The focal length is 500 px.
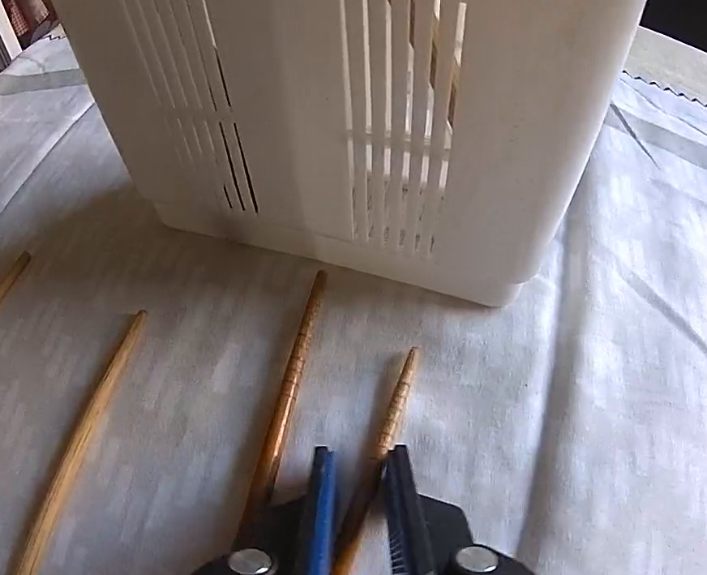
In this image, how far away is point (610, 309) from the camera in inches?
5.86

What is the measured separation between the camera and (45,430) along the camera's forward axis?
0.13m

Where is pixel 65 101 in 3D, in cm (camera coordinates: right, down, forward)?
(-16.5, -11.3, 24.2)

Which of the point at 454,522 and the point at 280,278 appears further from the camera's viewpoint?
the point at 280,278

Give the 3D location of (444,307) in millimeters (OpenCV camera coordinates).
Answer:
(28, 6, 151)

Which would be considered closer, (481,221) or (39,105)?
(481,221)

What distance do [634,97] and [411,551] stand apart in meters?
0.25

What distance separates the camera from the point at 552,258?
0.529 ft

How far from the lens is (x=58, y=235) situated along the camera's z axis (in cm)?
17.9

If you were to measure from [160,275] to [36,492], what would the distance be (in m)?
0.08

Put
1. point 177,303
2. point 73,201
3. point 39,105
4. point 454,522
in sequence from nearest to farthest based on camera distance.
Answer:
point 454,522 < point 177,303 < point 73,201 < point 39,105

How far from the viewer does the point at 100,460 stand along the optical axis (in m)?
0.13

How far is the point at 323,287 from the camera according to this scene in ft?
0.51

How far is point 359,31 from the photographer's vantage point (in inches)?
3.40

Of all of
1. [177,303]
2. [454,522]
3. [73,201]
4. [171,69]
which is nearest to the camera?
[454,522]

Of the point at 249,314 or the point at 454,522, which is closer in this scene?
the point at 454,522

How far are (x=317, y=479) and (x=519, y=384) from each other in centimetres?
6.6

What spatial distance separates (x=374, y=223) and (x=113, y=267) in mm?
98

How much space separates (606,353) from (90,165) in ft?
0.73

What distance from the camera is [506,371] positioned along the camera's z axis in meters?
0.14

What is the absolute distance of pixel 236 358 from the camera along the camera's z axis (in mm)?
144

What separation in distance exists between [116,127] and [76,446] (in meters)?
0.10

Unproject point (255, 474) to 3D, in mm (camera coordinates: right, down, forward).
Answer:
(-26, 48, 123)
